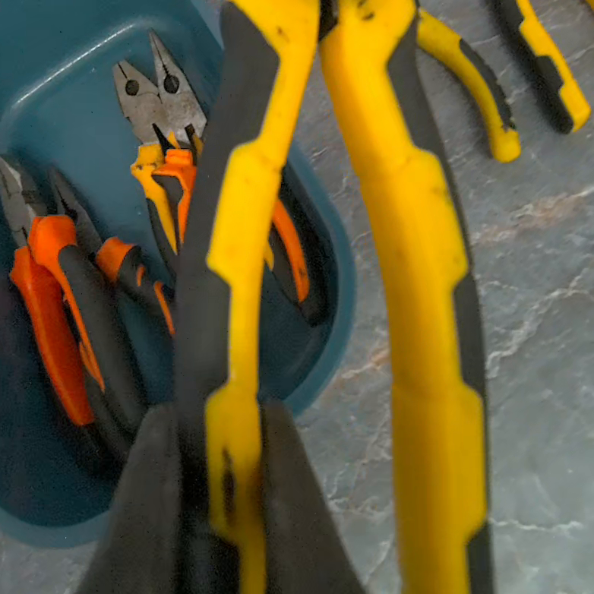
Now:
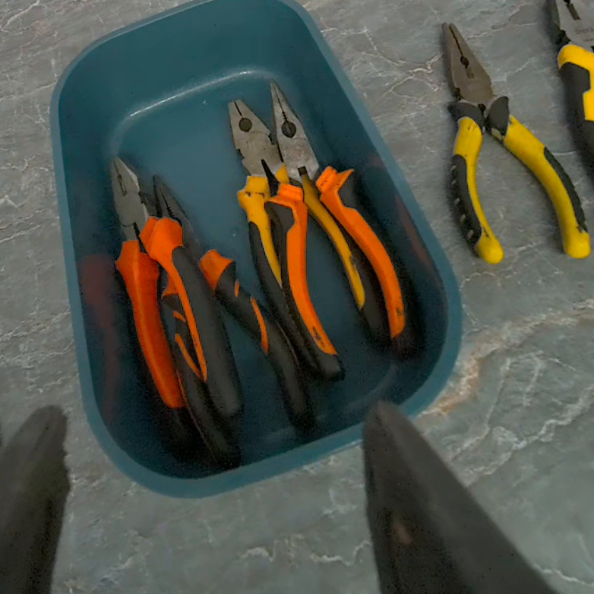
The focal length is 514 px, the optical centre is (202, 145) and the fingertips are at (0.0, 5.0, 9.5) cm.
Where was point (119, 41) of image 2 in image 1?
out of view
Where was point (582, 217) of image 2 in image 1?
[508, 113]
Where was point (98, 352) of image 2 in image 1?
out of view
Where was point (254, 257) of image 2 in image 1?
[155, 236]
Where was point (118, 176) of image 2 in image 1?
[2, 177]
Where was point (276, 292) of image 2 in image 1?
[177, 273]
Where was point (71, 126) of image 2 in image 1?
out of view
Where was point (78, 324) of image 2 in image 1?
out of view
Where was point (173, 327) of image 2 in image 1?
[75, 336]
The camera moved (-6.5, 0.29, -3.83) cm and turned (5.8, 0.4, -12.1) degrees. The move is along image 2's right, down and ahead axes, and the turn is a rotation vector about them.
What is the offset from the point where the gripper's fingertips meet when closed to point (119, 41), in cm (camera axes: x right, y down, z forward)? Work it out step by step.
Match in image 1: out of view, so can't triangulate
Depth by eye ≈ 33.0 cm
Right of the camera ≈ -5.3 cm
Down from the camera ≈ -6.3 cm
Offset = (right, down, depth) − fingertips = (-5.3, -6.3, 33.0) − (0.0, 5.0, 9.5) = (-5.3, -11.3, 23.5) cm
Between the fingers? no
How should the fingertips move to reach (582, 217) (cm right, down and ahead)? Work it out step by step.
Match in image 1: (508, 113)
Lens distortion: small
Without the rotation = (508, 113) rotated by (-5.8, -0.4, 12.1) degrees = (499, 229)
Disparity in x = 499 − 582 = -83 px
Pixels from centre = 499 − 202 = 297 px
Depth = (focal length × move right − pixels from centre × move ahead) / disparity = (514 × (-6.5) − 297 × (-3.83)) / (-83) = (-3341 − (-1137.51)) / (-83) = -2203.49 / (-83) = 26.5 cm
Right of the camera ≈ 19.6 cm
Down from the camera ≈ 3.5 cm
Offset = (right, down, depth) − fingertips = (19.6, 3.5, 26.5) − (0.0, 5.0, 9.5) = (19.6, -1.5, 17.0) cm
Between the fingers? no
